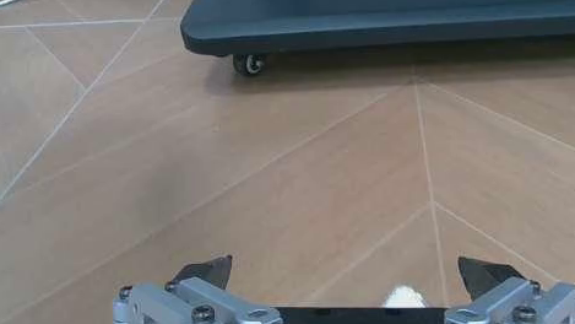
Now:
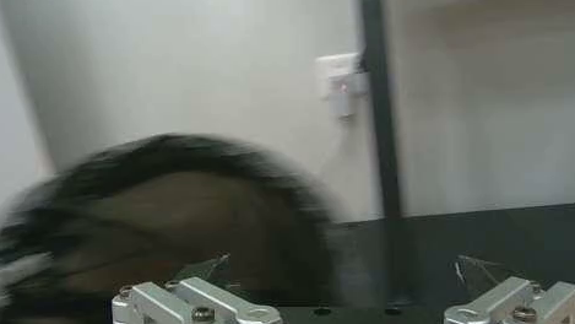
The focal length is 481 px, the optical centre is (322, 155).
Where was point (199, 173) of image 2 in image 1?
out of view
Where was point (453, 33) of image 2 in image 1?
out of view
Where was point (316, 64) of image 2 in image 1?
out of view
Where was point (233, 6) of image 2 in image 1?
out of view
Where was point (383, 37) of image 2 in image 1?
out of view
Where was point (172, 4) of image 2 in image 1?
out of view
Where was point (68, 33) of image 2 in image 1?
out of view
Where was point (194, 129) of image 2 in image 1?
out of view
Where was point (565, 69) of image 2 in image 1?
out of view
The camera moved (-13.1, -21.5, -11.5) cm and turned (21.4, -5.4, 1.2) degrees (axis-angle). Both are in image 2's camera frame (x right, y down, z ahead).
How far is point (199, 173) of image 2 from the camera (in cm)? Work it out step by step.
Same point in image 1: out of view, so can't triangulate
Depth ≈ 32.2 cm
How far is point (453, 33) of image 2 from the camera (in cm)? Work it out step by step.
Same point in image 1: out of view, so can't triangulate
Depth ≈ 92.5 cm
